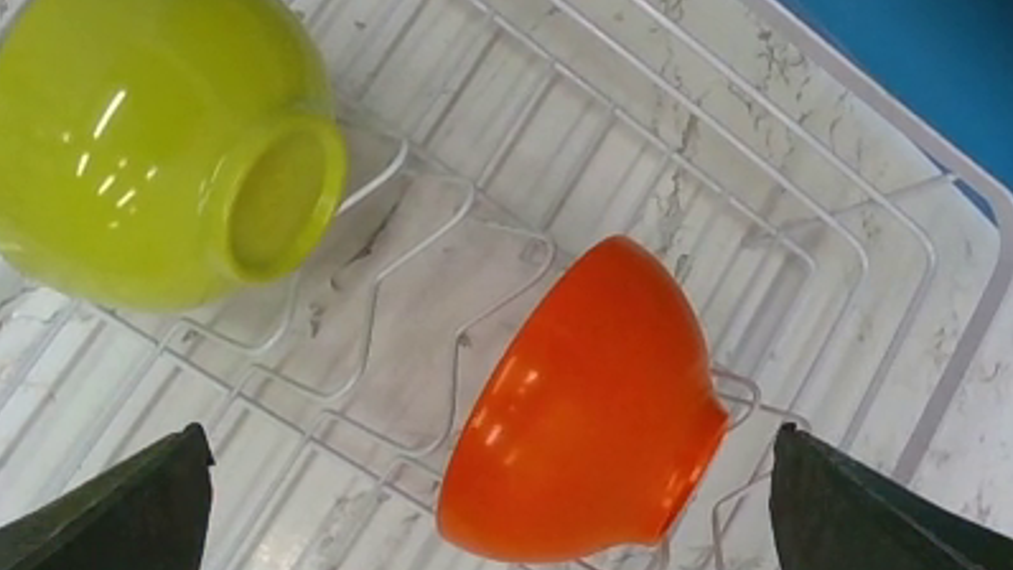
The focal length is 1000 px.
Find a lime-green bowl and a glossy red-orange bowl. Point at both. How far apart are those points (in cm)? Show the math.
Lime-green bowl: pixel (156, 138), depth ≈ 24.9 cm
Glossy red-orange bowl: pixel (596, 426), depth ≈ 27.6 cm
Gap in the image plane ≈ 13.5 cm
Depth gap = 27.6 - 24.9 = 2.7 cm
Straight-line distance = √(gap in the image plane² + depth gap²) = √(13.5² + 2.7²) = 13.8 cm
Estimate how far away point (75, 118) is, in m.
0.245
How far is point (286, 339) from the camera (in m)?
0.372
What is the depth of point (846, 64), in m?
0.323
